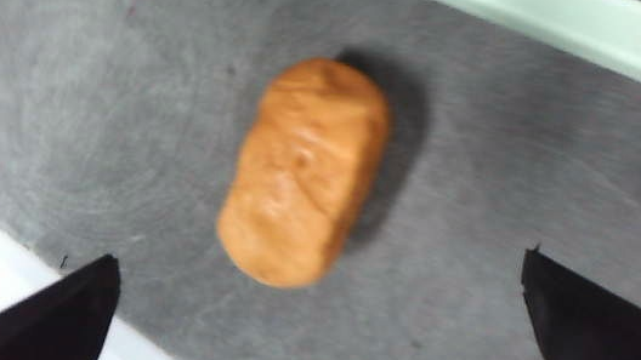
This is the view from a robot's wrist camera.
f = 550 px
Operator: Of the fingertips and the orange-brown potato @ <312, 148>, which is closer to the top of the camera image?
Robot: the orange-brown potato @ <312, 148>
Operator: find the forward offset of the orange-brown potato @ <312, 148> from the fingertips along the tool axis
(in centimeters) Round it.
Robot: 8 centimeters
